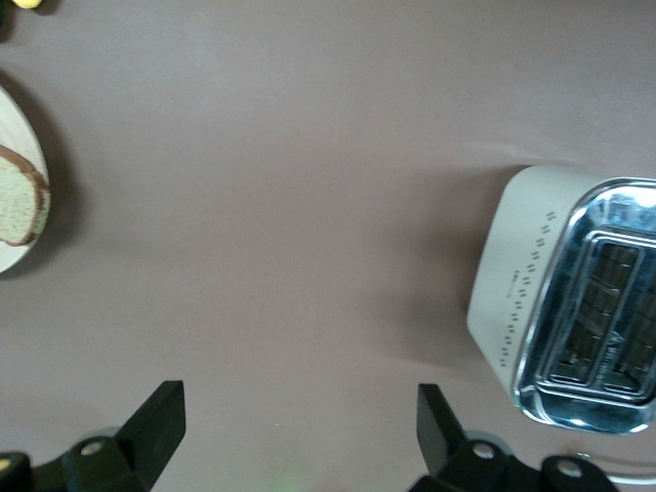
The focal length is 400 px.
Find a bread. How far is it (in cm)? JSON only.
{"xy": [24, 187], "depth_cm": 47.0}
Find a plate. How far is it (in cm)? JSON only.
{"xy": [16, 133], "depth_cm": 48.0}
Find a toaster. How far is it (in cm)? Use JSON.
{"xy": [561, 317], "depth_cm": 35.9}
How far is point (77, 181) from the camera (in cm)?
52.3
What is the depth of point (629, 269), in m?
0.347
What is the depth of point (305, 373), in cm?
58.7
